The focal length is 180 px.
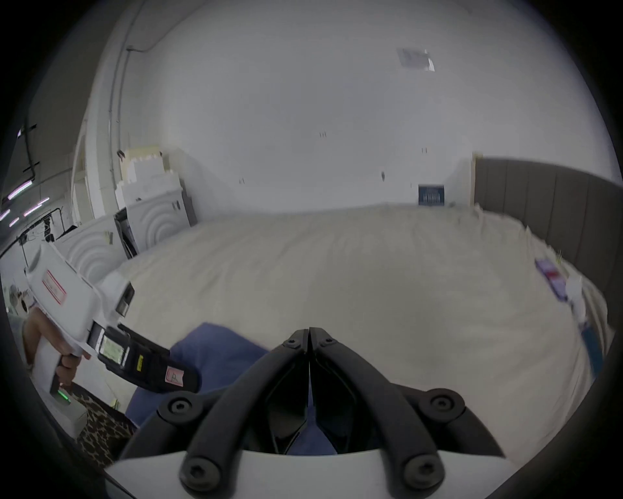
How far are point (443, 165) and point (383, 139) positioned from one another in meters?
0.406

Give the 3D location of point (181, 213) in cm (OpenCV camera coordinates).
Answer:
(-111.3, -31.4, 129.9)

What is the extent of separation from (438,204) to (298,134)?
0.984 metres

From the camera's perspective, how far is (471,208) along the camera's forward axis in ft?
2.366

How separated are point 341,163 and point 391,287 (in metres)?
0.914

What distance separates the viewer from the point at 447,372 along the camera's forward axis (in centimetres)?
16.5

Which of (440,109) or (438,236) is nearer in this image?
(438,236)

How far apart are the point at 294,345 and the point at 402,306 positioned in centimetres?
27.7

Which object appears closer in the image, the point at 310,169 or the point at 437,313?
the point at 437,313

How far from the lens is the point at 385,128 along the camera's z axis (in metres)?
0.870

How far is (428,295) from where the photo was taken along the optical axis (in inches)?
11.90

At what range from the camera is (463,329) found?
21.4 cm

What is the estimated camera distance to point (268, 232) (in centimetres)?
78.9

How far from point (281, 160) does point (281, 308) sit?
41.63 inches

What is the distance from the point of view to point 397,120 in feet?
2.716

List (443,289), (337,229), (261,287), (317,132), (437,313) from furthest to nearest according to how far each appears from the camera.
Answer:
(317,132) > (337,229) > (261,287) > (443,289) > (437,313)

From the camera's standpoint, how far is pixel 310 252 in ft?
1.757

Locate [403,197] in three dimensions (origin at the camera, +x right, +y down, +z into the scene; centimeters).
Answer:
(56.0, -32.0, 101.2)

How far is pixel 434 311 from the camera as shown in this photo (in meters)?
0.265

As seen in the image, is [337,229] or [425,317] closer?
[425,317]

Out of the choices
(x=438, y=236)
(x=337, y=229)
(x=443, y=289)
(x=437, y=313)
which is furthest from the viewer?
(x=337, y=229)

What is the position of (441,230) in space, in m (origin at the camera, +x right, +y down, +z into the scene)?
(0.461, -0.069, 0.550)

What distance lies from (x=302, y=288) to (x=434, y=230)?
1.677ft
